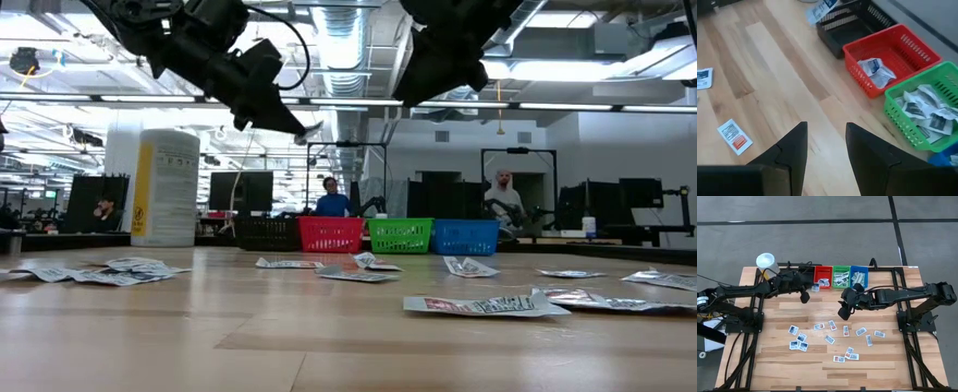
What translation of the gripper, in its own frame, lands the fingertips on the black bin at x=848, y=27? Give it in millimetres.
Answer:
83 right, then 66 up, then 375 forward
